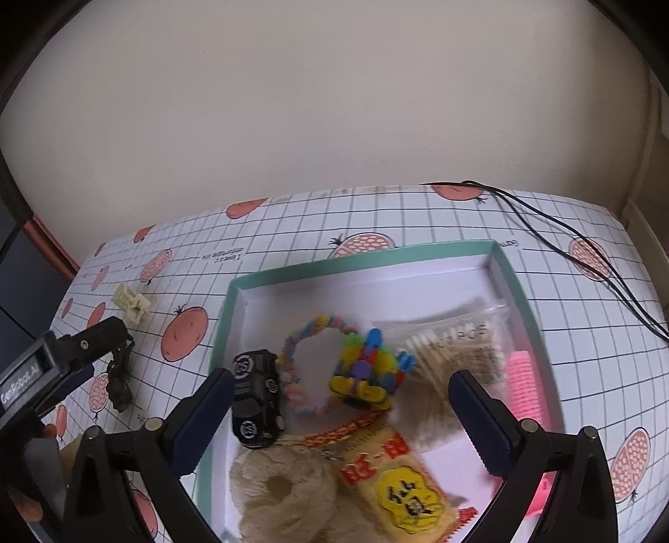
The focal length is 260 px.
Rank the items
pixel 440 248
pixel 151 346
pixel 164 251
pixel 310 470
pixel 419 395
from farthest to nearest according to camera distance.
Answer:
pixel 164 251
pixel 151 346
pixel 440 248
pixel 419 395
pixel 310 470

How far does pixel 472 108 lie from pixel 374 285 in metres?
0.270

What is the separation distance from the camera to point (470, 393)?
0.082 m

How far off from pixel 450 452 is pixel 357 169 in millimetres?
356

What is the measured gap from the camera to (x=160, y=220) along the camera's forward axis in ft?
1.549

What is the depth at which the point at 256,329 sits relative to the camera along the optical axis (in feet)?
0.691

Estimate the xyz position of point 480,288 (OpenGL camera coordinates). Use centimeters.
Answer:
(11.4, 0.4, -18.7)

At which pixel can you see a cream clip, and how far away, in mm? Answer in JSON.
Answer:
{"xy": [132, 303], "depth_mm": 234}

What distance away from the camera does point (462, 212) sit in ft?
0.800

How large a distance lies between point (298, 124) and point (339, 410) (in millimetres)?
347

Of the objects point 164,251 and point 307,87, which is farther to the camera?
point 164,251

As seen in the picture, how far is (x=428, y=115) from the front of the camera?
0.257 meters

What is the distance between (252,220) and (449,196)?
24.9 centimetres

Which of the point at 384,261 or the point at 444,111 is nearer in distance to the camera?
the point at 384,261

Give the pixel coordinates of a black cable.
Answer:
[565,234]

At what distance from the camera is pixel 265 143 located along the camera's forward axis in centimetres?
32.6

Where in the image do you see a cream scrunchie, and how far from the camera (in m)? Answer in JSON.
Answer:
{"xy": [284, 489], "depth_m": 0.107}

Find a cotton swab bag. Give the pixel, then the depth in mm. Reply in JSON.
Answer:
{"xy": [456, 346], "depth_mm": 137}

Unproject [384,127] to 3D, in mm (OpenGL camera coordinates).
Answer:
(59, 221, -284)

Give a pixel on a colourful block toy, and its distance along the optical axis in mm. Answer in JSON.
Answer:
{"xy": [368, 367], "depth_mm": 132}

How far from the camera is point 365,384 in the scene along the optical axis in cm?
12.8

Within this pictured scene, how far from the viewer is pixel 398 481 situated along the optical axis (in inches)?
4.03

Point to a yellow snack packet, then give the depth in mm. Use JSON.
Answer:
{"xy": [402, 485], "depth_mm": 101}
